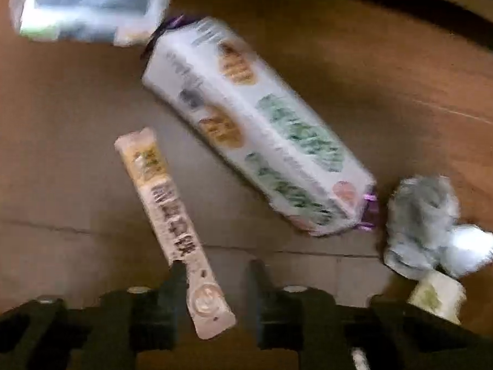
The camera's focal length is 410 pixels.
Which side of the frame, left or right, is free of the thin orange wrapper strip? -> right
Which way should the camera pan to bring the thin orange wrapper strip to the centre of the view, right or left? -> left
